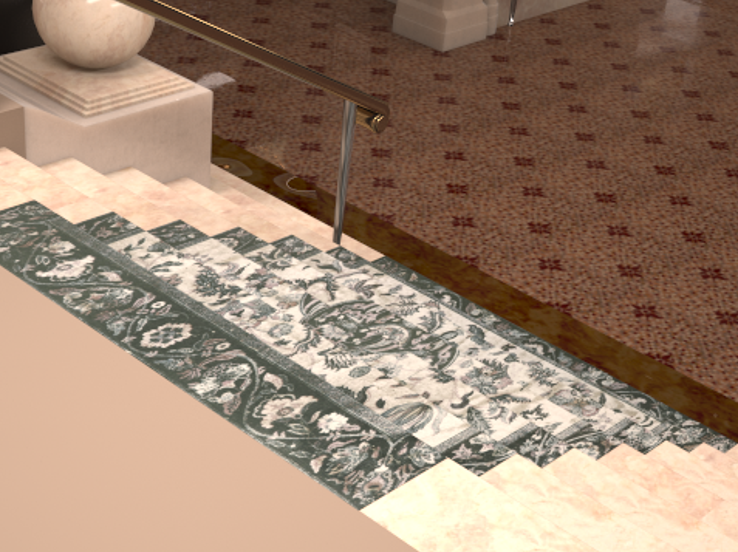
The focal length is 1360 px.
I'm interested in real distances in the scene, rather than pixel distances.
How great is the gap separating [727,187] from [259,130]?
101 inches

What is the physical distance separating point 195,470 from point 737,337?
342cm

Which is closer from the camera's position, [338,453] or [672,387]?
[338,453]

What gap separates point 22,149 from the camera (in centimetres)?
520

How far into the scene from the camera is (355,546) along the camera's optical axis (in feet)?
10.3

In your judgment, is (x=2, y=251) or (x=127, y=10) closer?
(x=2, y=251)

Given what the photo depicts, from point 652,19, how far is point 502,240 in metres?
3.83

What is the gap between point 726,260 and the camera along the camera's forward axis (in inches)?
263

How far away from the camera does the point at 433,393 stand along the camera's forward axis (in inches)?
165

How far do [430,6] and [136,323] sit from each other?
5.41 meters

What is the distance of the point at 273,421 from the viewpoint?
139 inches

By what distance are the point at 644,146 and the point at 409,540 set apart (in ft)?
16.6

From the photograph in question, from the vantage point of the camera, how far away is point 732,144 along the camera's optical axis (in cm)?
797

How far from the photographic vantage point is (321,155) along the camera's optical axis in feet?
24.0

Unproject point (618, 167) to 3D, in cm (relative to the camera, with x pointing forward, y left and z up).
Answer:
(754, -136, 59)

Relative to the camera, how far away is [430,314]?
509cm

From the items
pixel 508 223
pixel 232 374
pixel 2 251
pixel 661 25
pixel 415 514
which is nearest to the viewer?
pixel 415 514

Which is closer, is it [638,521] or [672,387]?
[638,521]

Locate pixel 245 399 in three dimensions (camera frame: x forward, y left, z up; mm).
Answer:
(3601, 329, -329)

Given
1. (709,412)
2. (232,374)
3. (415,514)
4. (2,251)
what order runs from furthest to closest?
1. (709,412)
2. (2,251)
3. (232,374)
4. (415,514)

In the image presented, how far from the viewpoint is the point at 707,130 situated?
26.6 feet

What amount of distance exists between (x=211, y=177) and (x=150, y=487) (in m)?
3.19

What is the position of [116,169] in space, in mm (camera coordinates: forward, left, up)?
(5604, 1034, 435)
